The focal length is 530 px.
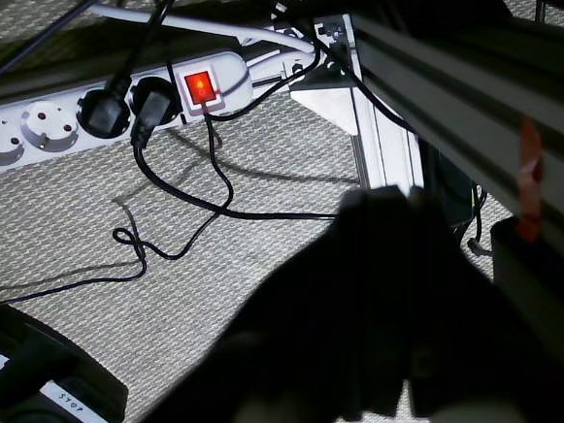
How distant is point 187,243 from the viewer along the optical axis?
0.666 metres

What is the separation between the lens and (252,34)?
1.586 ft

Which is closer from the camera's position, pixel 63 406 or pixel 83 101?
pixel 83 101

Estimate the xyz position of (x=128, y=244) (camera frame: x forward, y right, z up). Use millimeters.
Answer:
(664, -174, -41)

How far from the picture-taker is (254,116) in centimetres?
60.7

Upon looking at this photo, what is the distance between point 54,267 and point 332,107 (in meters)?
0.374

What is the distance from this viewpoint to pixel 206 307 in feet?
2.325

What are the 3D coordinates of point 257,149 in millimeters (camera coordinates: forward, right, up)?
(625, -24, 70)

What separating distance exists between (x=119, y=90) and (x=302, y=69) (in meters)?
0.157

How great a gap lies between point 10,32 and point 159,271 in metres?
0.290

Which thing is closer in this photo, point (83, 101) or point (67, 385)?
point (83, 101)

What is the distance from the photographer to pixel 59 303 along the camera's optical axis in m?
0.690

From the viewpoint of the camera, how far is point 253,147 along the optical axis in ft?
2.048

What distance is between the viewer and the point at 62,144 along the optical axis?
510 mm

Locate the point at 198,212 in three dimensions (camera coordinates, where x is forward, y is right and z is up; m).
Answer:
(0.652, -0.093, -0.003)

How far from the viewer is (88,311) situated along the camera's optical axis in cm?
69.8

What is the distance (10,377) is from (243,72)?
0.468 meters

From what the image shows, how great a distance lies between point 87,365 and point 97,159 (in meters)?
0.274

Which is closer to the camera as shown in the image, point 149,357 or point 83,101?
point 83,101

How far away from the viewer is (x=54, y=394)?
0.695m

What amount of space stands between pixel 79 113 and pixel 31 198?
180 mm
